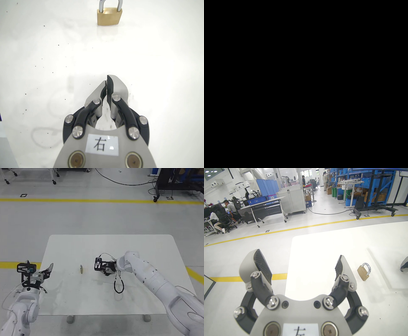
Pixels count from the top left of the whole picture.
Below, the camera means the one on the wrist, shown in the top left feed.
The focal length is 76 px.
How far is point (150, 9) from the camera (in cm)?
16.2
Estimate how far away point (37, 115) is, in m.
0.16
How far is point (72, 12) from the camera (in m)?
0.16
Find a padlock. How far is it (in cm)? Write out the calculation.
Location: (109, 15)
Edge pixels: (96, 13), (122, 13)
Span in pixels = 122 − 96 = 26 px
Real span ≈ 4.6 cm
Distance from the camera = focal length × real span ÷ span in pixels = 76 × 4.6 ÷ 26 = 13.4 cm
